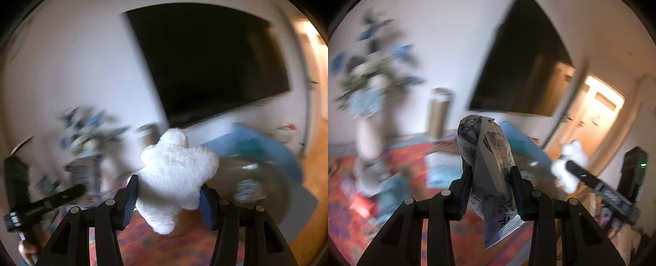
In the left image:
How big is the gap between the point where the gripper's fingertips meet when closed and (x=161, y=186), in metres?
0.035

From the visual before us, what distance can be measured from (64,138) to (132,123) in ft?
1.197

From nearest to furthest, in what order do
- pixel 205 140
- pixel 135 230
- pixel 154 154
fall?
1. pixel 154 154
2. pixel 135 230
3. pixel 205 140

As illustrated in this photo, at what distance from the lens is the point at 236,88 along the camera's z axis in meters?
0.439

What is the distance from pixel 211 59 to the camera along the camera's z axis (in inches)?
15.03

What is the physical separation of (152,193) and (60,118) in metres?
0.629

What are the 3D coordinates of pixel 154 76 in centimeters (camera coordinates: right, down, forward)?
(-3.9, -23.4, 38.8)

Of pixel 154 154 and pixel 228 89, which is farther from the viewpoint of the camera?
pixel 228 89

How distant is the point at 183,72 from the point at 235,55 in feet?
0.884

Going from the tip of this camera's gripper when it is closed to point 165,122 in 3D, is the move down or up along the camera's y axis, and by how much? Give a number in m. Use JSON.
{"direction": "up", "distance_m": 0.119}

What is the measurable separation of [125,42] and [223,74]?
433 mm

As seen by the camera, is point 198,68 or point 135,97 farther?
point 135,97

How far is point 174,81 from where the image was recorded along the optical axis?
1.319 feet

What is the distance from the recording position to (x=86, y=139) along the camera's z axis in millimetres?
436

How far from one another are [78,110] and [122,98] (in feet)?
0.712

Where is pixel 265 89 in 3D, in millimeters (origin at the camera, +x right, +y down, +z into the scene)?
(519, -293, 457)

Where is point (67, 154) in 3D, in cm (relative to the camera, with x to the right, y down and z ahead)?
(-51.8, 5.2, 51.6)

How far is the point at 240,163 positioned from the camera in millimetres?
332

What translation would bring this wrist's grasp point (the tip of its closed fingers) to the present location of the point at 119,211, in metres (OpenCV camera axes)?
(-0.028, 0.002, -0.066)

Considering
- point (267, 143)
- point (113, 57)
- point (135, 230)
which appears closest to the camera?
point (135, 230)

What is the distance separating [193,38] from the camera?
1.125 ft

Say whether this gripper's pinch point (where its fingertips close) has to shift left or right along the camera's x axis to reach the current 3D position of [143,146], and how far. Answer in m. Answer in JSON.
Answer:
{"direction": "left", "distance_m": 0.094}

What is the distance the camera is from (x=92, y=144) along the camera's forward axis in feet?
1.419

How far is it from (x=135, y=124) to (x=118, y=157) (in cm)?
18.5

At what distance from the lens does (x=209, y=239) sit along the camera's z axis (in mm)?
215

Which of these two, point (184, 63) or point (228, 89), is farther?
point (228, 89)

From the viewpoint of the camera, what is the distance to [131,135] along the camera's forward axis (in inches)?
21.59
